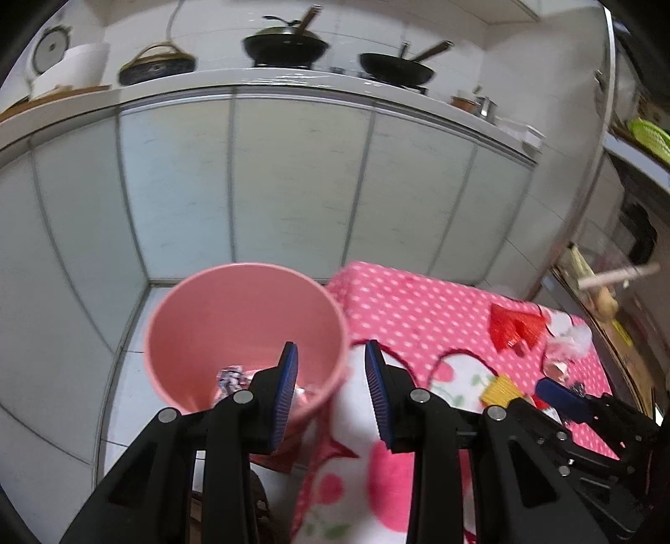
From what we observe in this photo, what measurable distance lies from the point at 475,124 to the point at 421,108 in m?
0.216

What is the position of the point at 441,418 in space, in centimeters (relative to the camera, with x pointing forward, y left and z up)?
(6.6, -3.3, -4.1)

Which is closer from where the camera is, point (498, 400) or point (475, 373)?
point (498, 400)

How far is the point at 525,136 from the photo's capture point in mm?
652

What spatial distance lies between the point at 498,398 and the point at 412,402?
22.1 centimetres

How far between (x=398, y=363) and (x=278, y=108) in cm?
67.0

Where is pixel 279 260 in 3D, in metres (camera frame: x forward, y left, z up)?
(0.898, 0.189, 0.082)

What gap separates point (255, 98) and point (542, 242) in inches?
45.31

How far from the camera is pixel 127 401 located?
52.0 centimetres

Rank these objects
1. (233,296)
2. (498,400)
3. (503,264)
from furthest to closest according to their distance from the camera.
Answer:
(503,264), (233,296), (498,400)

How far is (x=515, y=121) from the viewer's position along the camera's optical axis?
677 mm

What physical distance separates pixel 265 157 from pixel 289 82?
229 mm

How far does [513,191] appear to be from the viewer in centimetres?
84.7

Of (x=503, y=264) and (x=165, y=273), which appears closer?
(x=165, y=273)

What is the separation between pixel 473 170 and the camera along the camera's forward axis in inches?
30.37

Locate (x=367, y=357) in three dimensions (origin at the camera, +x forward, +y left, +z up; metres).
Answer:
(0.116, -0.016, -0.034)

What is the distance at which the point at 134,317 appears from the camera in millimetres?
721

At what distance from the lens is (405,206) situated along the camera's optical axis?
0.838m

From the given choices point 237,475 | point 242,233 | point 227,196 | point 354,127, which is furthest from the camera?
point 242,233

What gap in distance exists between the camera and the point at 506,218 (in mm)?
939

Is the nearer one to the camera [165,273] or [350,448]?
[350,448]

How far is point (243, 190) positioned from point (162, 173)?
0.271 m

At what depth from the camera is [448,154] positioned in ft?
2.368
